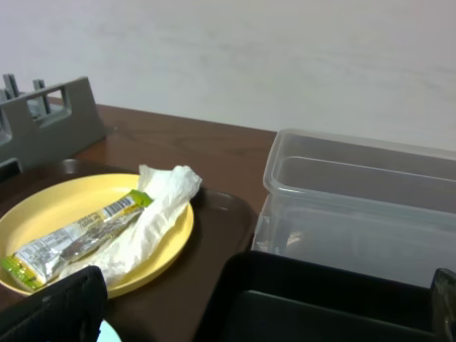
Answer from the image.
How far am I from the yellow plate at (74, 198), measured at the fingertips (centimetres)? About 35.5 cm
